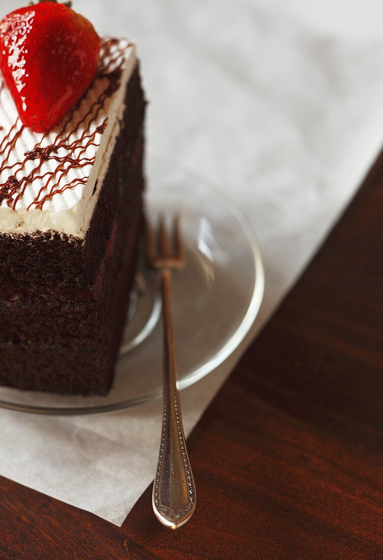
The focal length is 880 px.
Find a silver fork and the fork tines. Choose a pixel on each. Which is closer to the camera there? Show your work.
Silver fork: pixel (173, 436), depth ≈ 33.8 cm
Fork tines: pixel (165, 244), depth ≈ 43.1 cm
Comparison: 33.8 < 43.1
Closer to the camera: silver fork
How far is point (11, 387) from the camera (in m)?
0.380
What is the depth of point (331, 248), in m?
0.445
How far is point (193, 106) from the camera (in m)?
0.539
